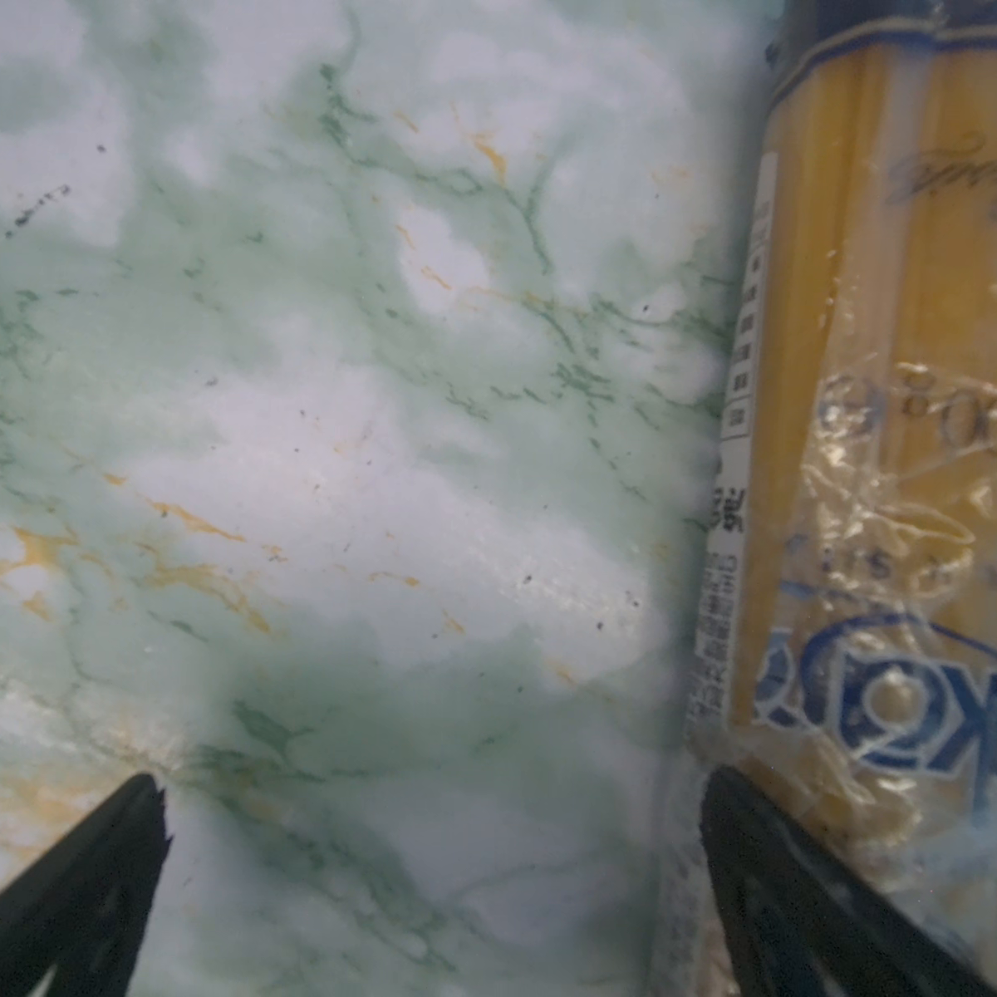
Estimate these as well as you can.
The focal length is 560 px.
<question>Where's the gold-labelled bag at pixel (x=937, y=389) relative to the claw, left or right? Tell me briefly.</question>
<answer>Right, I think.</answer>
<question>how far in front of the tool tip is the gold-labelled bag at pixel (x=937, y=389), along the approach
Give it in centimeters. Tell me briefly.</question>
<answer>2.3 cm or so.</answer>
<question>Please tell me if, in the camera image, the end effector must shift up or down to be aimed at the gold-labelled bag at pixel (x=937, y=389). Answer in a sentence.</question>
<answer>Shift up.</answer>
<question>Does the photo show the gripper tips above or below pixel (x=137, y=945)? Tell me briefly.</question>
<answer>The gripper tips appear above pixel (x=137, y=945) in the photo.</answer>
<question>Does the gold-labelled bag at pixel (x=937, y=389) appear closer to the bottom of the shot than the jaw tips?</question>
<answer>No.</answer>
